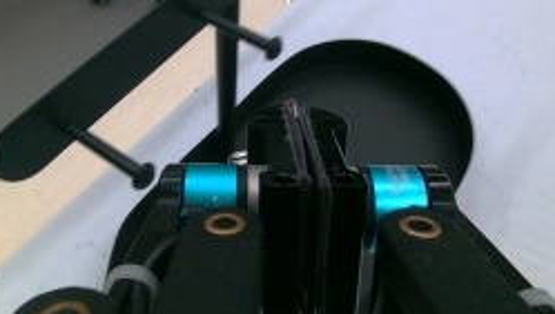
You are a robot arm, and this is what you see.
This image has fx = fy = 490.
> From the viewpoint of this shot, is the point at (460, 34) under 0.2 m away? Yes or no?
no
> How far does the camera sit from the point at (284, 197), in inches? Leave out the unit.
3.3
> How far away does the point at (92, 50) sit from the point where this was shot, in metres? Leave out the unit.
1.309
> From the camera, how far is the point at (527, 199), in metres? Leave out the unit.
0.354
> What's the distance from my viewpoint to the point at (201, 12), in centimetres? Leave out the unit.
18.8
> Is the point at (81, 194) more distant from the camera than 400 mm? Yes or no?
no
